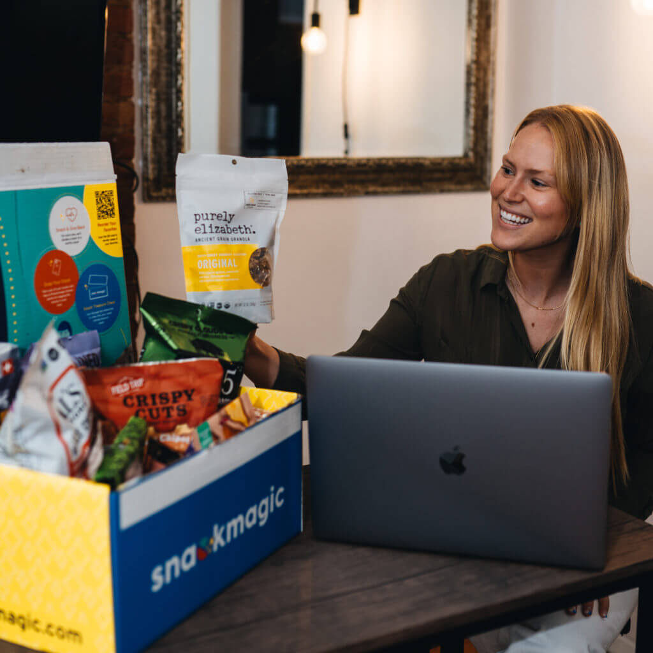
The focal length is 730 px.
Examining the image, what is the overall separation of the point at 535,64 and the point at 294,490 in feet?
6.29

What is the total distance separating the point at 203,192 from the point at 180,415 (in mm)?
286

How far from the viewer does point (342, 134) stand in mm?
2133

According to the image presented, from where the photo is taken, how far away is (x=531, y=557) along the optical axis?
0.79 metres

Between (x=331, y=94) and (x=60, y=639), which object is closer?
(x=60, y=639)

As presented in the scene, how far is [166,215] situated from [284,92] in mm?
491

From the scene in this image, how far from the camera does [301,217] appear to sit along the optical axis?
6.83 feet

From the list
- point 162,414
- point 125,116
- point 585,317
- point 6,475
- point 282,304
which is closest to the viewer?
point 6,475

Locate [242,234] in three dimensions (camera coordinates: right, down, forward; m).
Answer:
(-0.11, -0.12, 0.93)

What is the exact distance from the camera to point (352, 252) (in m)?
2.19

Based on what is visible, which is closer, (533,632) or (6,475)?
(6,475)

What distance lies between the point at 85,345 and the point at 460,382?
16.4 inches

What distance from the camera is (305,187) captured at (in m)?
2.06

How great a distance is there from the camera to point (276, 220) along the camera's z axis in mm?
959

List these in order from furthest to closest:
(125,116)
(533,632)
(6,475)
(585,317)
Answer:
(125,116) → (585,317) → (533,632) → (6,475)

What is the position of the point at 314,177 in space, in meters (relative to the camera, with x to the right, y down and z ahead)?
(-0.03, -0.43, 2.08)

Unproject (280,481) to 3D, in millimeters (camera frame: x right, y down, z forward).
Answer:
(-52, 174, 815)

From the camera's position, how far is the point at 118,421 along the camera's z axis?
2.45 ft

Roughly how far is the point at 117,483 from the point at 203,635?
0.17 m

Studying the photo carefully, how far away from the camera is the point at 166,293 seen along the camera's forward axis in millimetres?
1917

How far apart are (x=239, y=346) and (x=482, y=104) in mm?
1742

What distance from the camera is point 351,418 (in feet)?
2.62
